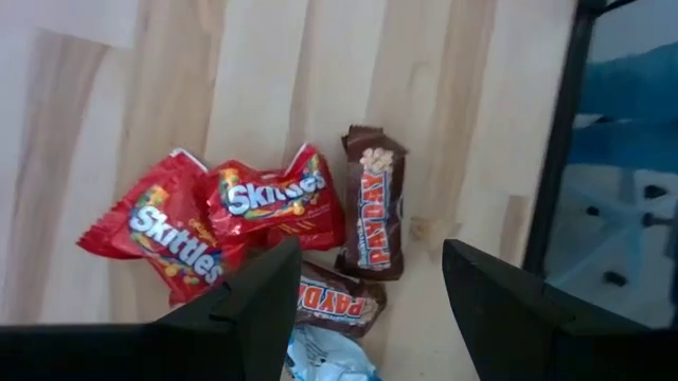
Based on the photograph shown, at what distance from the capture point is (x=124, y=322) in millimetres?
193

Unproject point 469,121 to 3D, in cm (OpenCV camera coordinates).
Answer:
(8.7, -5.0, 23.3)

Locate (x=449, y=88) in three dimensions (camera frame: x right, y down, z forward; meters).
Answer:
(0.071, -0.070, 0.227)

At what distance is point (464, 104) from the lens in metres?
0.231

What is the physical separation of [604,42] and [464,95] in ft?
0.410

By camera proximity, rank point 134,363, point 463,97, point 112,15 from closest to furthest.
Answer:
point 134,363 < point 112,15 < point 463,97

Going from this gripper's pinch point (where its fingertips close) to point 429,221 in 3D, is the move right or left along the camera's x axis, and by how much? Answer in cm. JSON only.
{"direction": "right", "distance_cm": 5.0}

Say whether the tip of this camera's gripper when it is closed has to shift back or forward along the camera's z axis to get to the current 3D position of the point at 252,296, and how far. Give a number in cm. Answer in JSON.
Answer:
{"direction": "back", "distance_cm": 4.2}

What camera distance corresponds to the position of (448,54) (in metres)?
0.224

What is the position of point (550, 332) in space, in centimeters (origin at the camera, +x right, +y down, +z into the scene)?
(3.7, 2.5, 6.0)

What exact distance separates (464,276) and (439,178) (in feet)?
0.489

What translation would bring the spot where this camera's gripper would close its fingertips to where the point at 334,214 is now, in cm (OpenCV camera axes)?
(-1.5, -0.7, 9.2)

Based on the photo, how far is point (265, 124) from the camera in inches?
7.89

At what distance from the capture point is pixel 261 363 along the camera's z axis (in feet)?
0.228

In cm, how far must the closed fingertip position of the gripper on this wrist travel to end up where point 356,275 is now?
10.9

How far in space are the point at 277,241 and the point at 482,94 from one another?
0.168 metres

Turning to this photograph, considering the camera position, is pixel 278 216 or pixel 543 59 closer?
pixel 278 216

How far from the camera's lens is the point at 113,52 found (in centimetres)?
17.7

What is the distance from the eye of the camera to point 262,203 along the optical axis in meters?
0.182

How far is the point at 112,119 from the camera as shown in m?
0.181

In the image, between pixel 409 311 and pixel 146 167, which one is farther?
pixel 409 311

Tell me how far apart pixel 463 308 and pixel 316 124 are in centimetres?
14.5

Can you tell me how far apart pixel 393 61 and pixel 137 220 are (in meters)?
0.172

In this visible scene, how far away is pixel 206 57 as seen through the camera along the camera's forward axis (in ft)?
0.619

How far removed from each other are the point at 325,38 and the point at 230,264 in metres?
0.142

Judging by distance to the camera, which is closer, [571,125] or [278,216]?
[278,216]

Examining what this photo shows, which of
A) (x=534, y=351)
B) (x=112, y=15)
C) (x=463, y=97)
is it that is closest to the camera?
(x=534, y=351)
